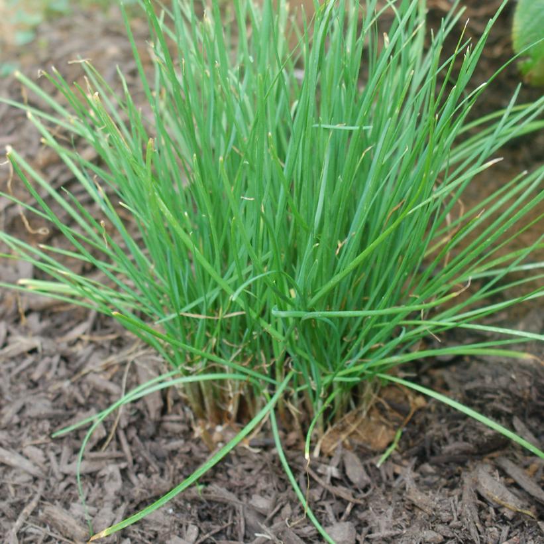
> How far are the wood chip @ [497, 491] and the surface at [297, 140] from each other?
approx. 0.231 metres
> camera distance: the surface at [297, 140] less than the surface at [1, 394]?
yes
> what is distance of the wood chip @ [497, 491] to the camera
approx. 0.575 metres
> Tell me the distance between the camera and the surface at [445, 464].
approx. 0.610 metres
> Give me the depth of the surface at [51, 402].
approx. 0.656 metres
